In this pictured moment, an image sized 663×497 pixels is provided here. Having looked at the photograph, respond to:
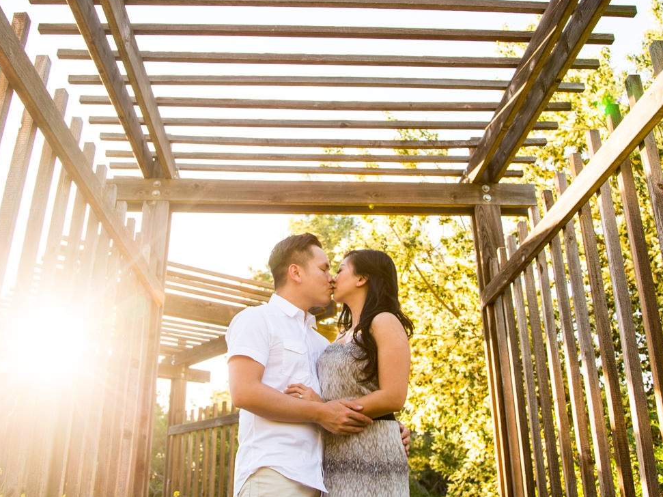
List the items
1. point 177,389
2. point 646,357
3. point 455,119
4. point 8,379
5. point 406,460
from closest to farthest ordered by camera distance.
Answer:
point 8,379, point 406,460, point 455,119, point 646,357, point 177,389

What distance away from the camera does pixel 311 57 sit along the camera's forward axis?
11.4ft

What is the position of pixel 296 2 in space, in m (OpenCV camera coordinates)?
(-0.17, -1.19, 3.10)

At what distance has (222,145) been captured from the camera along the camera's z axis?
13.6 feet

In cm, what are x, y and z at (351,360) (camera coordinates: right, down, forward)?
(7, 40, 227)

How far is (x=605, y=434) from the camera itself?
269 cm

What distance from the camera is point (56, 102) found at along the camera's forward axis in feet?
7.67

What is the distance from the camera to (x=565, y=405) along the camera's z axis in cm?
310

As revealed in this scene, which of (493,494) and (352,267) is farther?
(493,494)

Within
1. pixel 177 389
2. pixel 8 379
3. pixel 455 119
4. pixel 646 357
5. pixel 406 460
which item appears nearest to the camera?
pixel 8 379

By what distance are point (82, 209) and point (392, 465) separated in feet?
5.13

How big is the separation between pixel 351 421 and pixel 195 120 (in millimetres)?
2512

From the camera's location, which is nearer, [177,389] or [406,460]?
[406,460]

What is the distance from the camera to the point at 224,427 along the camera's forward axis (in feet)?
24.2

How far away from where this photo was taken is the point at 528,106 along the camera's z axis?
370 centimetres

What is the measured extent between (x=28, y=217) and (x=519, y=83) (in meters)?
2.62

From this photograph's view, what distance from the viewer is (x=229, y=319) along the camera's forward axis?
6935 mm

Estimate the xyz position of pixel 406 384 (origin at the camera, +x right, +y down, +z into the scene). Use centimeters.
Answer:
(25, 46, 216)

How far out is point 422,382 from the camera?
8685 mm

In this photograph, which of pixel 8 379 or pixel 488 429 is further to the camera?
pixel 488 429

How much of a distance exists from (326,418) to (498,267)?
7.63 feet

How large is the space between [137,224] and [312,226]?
39.6ft

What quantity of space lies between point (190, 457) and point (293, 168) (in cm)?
502
